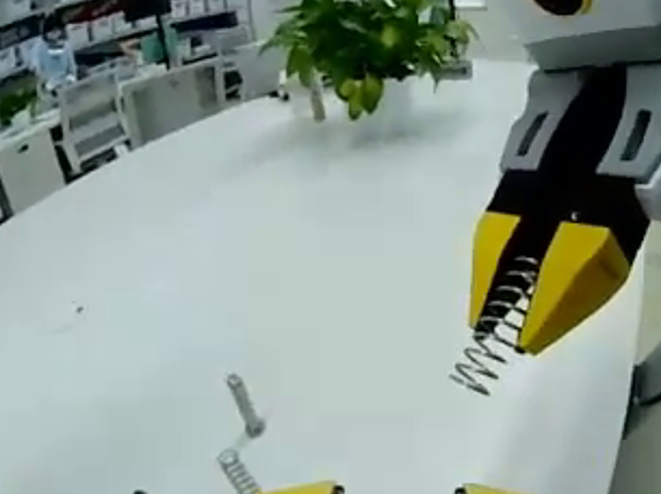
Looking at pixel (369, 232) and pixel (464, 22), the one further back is pixel (464, 22).
